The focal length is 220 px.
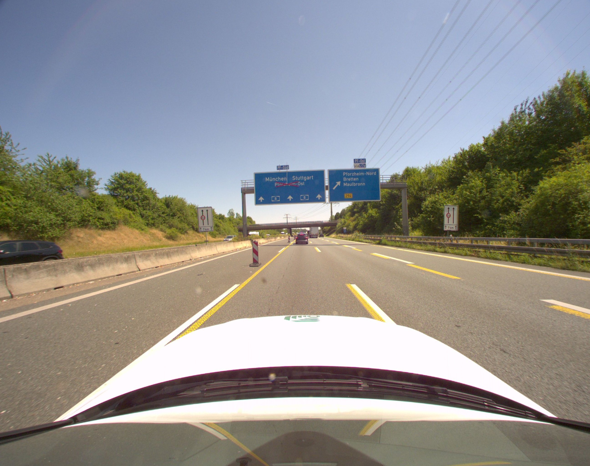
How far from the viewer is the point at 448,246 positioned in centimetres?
1632

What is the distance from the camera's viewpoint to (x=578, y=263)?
28.2 feet

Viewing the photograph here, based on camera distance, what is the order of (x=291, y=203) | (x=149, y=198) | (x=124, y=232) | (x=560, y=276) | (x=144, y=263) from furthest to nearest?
(x=149, y=198)
(x=124, y=232)
(x=291, y=203)
(x=144, y=263)
(x=560, y=276)

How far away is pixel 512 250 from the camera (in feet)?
38.3

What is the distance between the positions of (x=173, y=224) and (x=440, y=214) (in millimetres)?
58347

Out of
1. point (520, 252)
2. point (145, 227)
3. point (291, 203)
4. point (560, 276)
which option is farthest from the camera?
point (145, 227)

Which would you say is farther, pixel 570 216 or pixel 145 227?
pixel 145 227

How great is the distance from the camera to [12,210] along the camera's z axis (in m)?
23.8

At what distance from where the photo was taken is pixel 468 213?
20.6 metres

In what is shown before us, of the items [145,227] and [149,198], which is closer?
[145,227]

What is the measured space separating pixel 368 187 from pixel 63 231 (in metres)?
40.7

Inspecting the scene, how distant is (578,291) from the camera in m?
5.44

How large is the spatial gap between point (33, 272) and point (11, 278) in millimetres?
481

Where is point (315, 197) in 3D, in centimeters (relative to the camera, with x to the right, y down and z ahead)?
(213, -442, 2872)

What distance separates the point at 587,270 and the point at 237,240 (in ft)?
87.0

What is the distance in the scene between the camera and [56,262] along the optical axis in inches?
269

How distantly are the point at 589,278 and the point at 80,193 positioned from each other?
55.8 meters

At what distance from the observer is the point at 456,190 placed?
27717 mm

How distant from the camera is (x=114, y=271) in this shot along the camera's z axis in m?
8.63

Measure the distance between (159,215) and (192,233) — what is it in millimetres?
11946

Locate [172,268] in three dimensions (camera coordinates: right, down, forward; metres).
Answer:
(-6.03, 1.73, 10.55)

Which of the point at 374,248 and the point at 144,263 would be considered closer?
the point at 144,263

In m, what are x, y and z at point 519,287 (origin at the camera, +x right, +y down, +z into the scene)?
(5.91, 1.49, 5.91)
